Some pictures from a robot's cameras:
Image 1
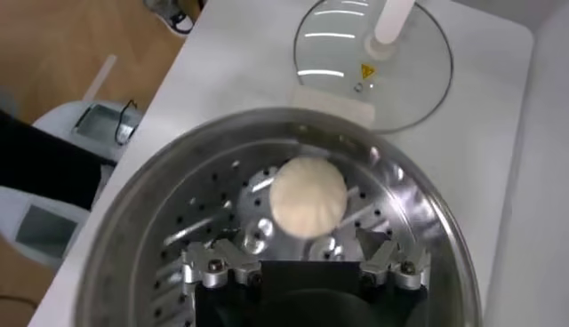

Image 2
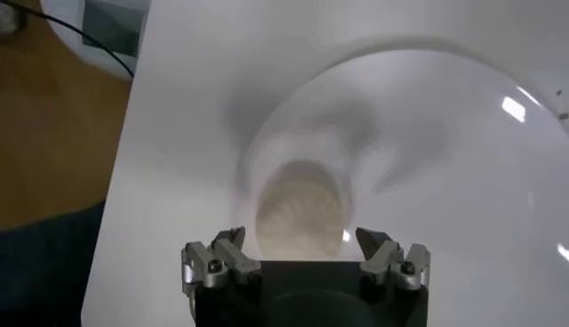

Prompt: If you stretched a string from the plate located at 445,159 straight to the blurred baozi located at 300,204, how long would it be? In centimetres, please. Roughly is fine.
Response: 14 centimetres.

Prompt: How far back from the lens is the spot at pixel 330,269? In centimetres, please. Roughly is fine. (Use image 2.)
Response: 16 centimetres.

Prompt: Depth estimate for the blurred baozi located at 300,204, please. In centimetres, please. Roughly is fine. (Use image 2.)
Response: 27 centimetres.

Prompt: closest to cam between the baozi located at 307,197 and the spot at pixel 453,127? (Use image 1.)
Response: The baozi located at 307,197.

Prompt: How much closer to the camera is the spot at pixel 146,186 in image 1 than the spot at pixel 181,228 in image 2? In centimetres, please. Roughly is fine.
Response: 5 centimetres.

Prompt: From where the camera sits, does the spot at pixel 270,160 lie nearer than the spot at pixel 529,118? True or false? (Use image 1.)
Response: True.

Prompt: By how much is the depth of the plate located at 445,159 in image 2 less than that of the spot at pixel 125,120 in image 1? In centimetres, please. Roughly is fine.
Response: 80 centimetres.

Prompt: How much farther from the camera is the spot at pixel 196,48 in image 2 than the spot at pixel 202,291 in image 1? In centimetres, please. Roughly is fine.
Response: 14 centimetres.

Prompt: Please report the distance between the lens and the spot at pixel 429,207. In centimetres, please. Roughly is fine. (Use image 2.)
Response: 28 centimetres.

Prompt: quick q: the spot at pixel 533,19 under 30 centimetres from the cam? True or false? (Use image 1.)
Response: False.

